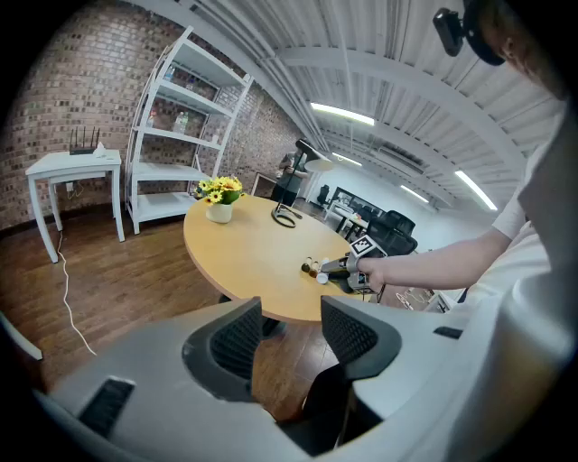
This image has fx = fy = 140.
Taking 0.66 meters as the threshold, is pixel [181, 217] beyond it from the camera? Yes
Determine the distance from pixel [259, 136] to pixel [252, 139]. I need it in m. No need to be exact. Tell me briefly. The distance from pixel [259, 136] to pixel [252, 139] is 0.21 meters.
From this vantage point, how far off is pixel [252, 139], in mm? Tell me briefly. The distance between the lens and pixel [252, 139] is 2485 millimeters.
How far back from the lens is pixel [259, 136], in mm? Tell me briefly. Looking through the camera, pixel [259, 136] is about 2591 millimeters away.
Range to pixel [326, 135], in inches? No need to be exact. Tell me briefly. The distance between the lens and pixel [326, 135] is 165 inches.
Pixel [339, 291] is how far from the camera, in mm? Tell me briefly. The camera sees pixel [339, 291] at a depth of 444 millimeters.
